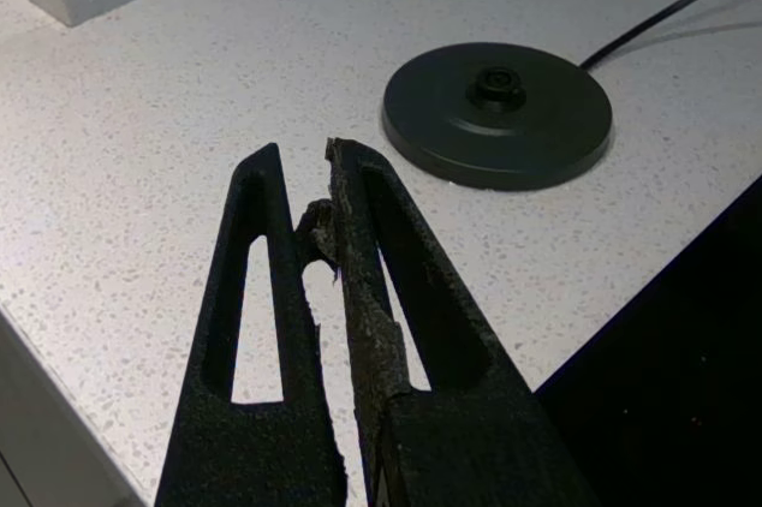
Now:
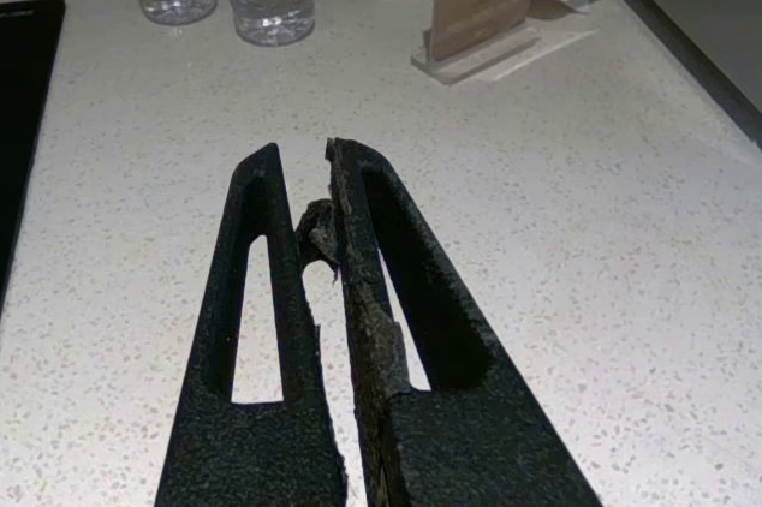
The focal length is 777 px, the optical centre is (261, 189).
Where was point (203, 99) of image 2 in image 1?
[298, 9]
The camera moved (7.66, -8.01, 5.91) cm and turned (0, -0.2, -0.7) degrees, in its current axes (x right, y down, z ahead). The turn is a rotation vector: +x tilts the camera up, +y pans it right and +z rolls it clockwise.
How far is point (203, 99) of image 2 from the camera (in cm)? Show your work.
Match in image 1: (298, 9)
Lens distortion: small
Corrected for the turn = (298, 9) rotated by (0, 0.2, 0.7) degrees = (303, 9)
Parallax in x = 303 - 203 = 100 px
Pixels from centre = 303 - 261 = 42 px
Depth = (focal length × move right - pixels from centre × move ahead) / parallax = (777 × 7.66 - 42 × 5.91) / 100 = (5951.82 - 248.22) / 100 = 5703.6 / 100 = 57.0 cm
